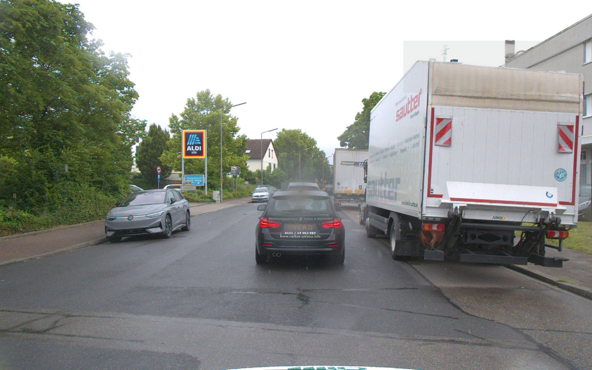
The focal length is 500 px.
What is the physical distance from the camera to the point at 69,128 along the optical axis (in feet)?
64.8

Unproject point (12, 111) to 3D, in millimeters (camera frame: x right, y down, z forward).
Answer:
(-10727, -2504, 18525)

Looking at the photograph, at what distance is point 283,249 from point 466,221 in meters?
4.61

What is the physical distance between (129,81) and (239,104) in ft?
63.6

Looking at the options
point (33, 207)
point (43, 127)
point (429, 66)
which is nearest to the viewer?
point (429, 66)

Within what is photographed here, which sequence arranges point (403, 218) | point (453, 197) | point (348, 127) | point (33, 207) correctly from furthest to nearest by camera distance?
point (348, 127) → point (33, 207) → point (403, 218) → point (453, 197)

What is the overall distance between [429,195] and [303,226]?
2.42 meters

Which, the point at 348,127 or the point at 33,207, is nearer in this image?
the point at 33,207

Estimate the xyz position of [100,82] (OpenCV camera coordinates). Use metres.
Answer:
(-10.31, -4.89, 25.65)

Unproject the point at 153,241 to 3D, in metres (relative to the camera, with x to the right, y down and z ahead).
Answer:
(-4.24, 1.64, 14.33)

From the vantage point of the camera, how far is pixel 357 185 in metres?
32.4

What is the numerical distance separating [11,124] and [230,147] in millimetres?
40205

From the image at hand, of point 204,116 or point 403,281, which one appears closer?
point 403,281

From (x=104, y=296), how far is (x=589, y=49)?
8.35 meters

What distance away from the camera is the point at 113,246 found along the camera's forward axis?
44.1 ft

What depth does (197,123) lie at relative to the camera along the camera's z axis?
54.8 meters

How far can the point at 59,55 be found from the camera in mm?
17356

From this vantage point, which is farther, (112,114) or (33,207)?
(112,114)

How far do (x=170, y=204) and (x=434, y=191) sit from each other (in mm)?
10338

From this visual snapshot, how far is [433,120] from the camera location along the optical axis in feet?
26.7

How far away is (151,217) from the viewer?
1498 cm

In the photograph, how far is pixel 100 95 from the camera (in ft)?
69.1

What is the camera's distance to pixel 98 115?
2353cm
